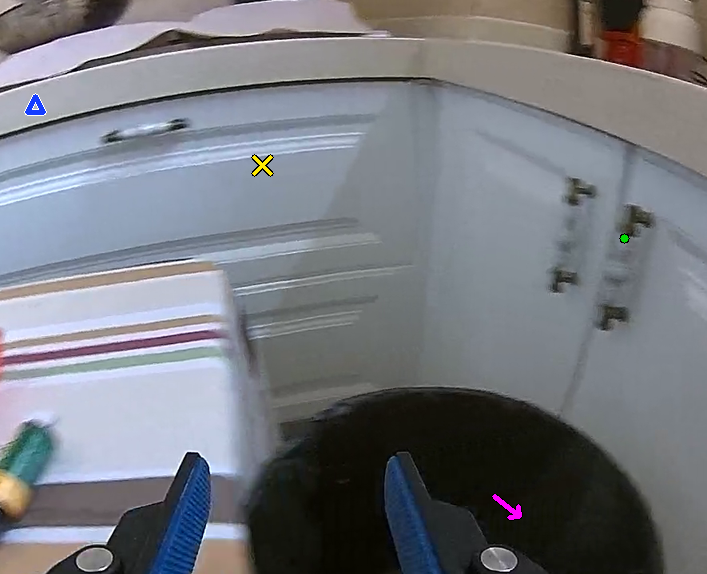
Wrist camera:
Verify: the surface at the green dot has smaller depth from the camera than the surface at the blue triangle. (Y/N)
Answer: Y
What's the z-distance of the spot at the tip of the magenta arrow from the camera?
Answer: The picture puts the spot at the tip of the magenta arrow at a depth of 35.1 centimetres.
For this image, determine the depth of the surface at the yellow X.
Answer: The distance from the camera to the surface at the yellow X comes out to 69.2 centimetres.
